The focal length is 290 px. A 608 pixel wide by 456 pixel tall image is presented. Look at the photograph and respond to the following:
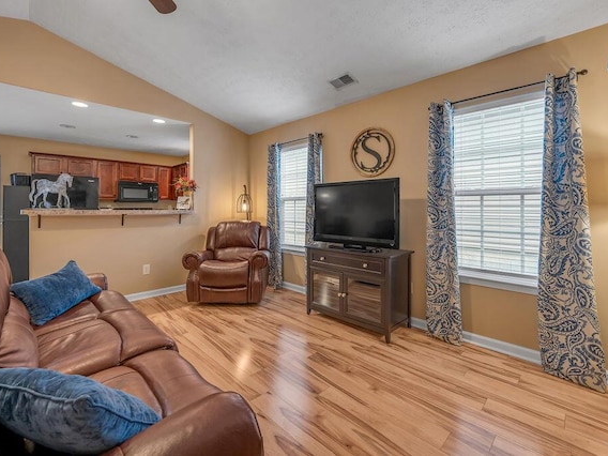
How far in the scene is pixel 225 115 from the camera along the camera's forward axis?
4.44m

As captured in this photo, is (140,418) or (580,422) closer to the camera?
(140,418)

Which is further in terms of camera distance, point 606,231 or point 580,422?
point 606,231

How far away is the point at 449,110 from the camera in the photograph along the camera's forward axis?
2.80 metres

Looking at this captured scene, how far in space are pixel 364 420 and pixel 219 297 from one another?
7.76 ft

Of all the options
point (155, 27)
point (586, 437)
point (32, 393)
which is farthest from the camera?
point (155, 27)

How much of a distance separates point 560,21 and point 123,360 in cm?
360

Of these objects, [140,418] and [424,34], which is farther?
[424,34]

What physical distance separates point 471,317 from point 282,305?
2112 millimetres

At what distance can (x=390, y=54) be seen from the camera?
272 cm

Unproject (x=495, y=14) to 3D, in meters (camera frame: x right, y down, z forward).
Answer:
(1.39, -1.56, 2.19)

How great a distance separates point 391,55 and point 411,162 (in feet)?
3.45

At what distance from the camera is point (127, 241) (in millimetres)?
3885

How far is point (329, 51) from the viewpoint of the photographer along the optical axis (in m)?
2.81

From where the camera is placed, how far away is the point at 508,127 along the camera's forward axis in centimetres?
263

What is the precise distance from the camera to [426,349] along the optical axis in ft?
8.72

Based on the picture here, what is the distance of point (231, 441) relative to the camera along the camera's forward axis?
0.80 metres

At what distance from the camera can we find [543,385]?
7.07 ft

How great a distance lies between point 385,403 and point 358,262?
52.3 inches

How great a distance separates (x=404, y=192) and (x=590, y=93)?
5.09 feet

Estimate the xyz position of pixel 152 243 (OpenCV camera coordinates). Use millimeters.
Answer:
(-2188, 224, 4106)

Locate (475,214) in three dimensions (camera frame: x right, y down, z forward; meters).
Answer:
(1.61, -0.13, 2.82)

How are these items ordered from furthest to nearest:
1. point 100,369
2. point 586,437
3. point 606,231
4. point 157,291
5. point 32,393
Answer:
point 157,291, point 606,231, point 586,437, point 100,369, point 32,393
